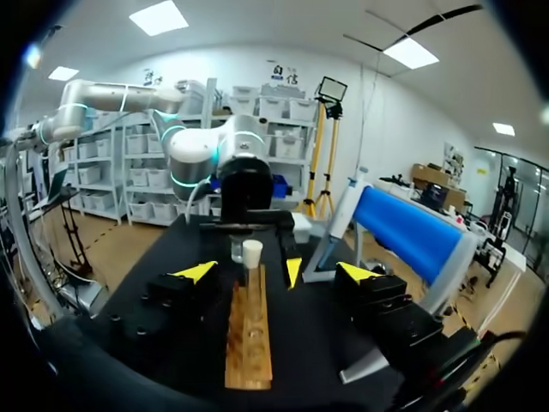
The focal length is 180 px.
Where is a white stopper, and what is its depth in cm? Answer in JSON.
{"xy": [252, 248], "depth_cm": 17.9}
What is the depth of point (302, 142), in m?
2.30
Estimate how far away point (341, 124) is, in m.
2.29
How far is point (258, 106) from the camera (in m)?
1.81
